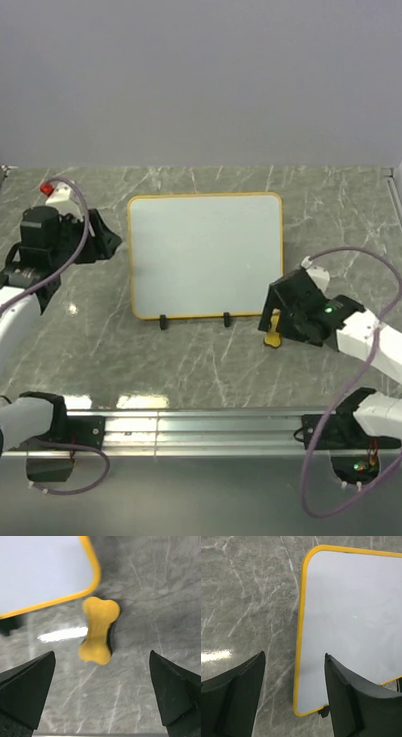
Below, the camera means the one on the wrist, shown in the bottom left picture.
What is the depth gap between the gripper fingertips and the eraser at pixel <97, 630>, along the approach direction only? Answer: Around 1.4 inches.
